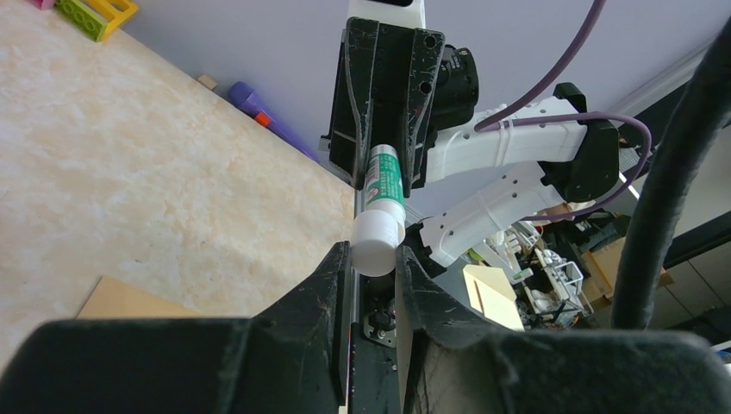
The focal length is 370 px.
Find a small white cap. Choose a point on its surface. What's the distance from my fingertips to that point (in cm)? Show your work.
Where the fingertips would meet: pixel (371, 255), depth ~ 14.9 cm
Small white cap: pixel (374, 241), depth ~ 14.4 cm
Forward = object depth - fingertip depth = 14.4 - 14.9 = -0.5 cm
Right of the fingertips ~ 0.1 cm
Down from the fingertips ~ -0.6 cm
Straight-line distance = sqrt(forward**2 + right**2 + down**2) = sqrt((-0.5)**2 + 0.1**2 + (-0.6)**2) = 0.8 cm
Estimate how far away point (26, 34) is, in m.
0.472
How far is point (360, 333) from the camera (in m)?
0.574
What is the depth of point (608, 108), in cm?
78.5
